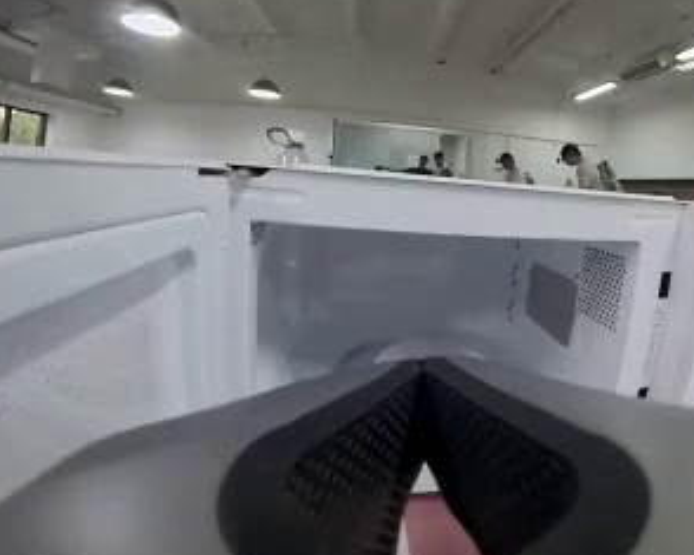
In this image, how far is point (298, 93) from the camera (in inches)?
162.62

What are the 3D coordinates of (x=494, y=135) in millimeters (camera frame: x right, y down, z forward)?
(1893, -1784, 4053)

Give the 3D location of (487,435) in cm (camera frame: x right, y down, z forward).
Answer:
(3.3, 4.0, 8.3)

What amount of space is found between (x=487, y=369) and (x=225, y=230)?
160 mm

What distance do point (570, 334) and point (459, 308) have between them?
0.18 meters

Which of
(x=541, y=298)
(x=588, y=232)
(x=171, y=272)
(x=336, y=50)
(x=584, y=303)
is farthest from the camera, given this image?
(x=336, y=50)

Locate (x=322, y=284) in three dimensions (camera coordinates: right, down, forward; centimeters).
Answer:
(-3.3, 1.0, 48.5)

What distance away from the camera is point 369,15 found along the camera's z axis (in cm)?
298.2

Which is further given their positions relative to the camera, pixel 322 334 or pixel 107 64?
pixel 107 64

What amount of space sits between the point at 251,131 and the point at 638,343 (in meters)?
4.75

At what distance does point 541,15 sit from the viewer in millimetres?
2404

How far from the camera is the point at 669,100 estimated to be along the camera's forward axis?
3102 millimetres

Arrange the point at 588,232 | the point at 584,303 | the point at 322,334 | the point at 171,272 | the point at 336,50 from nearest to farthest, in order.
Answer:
1. the point at 171,272
2. the point at 588,232
3. the point at 584,303
4. the point at 322,334
5. the point at 336,50

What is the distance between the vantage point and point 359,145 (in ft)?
14.04

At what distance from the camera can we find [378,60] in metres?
3.94

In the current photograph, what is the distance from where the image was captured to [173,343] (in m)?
0.17

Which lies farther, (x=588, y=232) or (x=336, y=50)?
(x=336, y=50)

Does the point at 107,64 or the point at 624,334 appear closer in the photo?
the point at 624,334

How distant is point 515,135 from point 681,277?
15.234ft

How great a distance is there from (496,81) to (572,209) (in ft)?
15.74

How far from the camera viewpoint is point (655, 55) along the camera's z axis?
8.217ft

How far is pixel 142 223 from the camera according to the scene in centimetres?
12.7

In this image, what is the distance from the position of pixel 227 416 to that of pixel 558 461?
7.0 cm
